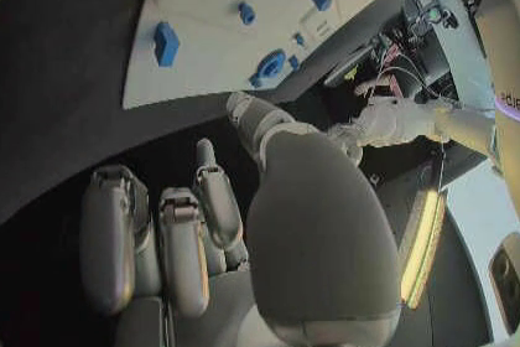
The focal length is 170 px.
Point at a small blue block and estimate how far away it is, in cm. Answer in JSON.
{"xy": [165, 39], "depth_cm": 10.1}
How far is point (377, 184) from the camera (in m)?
2.152
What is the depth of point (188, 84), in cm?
20.5
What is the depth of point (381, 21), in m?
0.373
